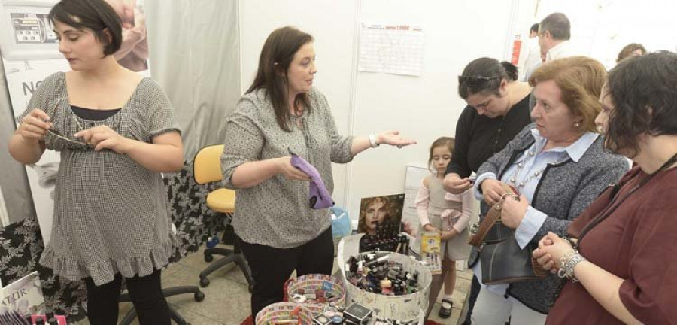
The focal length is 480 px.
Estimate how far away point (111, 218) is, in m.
1.608
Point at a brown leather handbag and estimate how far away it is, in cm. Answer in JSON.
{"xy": [503, 252], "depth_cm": 149.9}
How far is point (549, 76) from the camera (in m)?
1.443
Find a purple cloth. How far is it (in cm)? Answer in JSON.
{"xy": [314, 186], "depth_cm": 158.0}
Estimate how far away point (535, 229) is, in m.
1.410
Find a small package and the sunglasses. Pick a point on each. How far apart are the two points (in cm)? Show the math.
Small package: pixel (431, 251), depth ≈ 205.1 cm
Sunglasses: pixel (476, 79), depth ≈ 181.3 cm
Gap in the image plane ≈ 70.2 cm
Depth gap = 205.1 - 181.3 = 23.8 cm
Straight-line distance = √(gap in the image plane² + depth gap²) = √(70.2² + 23.8²) = 74.1 cm
